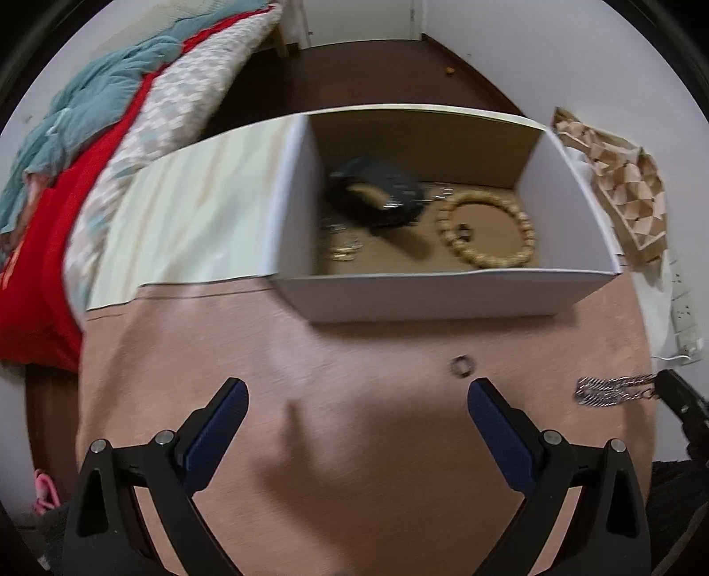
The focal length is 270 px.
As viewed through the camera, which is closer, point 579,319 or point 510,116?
point 579,319

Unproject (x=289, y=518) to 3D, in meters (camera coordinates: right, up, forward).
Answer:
(-0.042, -0.137, 0.127)

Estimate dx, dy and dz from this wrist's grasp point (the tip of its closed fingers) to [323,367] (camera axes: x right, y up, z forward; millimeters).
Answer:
(-20, -5, 30)

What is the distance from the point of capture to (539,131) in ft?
0.445

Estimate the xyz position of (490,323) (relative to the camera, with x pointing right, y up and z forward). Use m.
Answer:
(0.088, -0.015, 0.162)

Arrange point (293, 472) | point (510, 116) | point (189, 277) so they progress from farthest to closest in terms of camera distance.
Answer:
point (510, 116)
point (189, 277)
point (293, 472)

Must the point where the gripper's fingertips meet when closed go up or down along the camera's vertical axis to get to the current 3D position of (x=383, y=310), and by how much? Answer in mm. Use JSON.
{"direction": "up", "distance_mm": 30}

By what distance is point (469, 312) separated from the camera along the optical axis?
0.489 feet

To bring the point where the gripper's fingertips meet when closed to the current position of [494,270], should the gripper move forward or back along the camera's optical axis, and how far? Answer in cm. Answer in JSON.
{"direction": "back", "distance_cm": 3.2}

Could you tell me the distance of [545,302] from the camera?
133 millimetres

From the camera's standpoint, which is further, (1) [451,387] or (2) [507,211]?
(2) [507,211]

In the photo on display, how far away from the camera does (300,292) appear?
0.384 feet

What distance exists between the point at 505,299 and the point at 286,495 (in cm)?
17.2

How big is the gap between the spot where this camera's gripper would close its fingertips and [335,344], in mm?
38

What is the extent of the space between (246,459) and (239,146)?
294 millimetres

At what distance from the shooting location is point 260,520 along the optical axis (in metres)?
0.126

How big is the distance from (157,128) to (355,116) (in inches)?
15.38

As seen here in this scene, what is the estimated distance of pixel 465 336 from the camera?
16.1 centimetres

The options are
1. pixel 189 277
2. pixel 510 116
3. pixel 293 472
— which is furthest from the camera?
pixel 510 116

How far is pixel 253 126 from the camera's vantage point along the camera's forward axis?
0.844 ft

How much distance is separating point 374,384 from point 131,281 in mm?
240

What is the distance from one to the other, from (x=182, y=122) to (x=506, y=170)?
19.04 inches

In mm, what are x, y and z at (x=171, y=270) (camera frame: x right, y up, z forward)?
(-149, 24, 181)

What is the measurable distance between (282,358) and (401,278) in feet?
0.327

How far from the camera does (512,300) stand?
0.130m

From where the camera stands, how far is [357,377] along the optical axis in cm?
15.7

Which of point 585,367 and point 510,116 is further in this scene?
point 510,116
